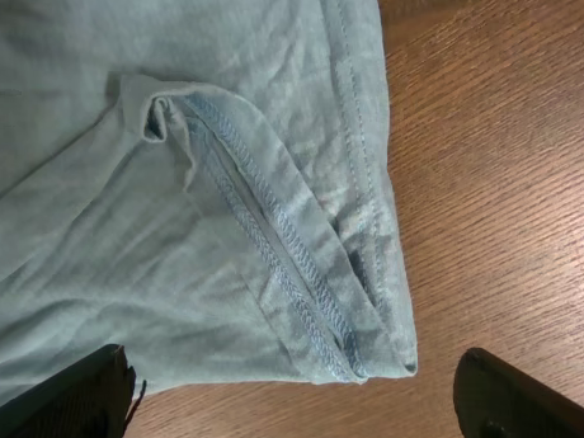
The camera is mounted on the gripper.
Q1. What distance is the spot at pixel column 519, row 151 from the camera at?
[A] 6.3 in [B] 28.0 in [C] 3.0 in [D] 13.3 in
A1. A

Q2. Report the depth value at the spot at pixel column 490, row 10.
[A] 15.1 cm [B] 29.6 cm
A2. A

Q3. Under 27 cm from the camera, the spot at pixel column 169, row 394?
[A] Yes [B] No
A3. A

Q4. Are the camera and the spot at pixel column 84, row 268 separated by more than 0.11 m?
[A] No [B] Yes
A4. B

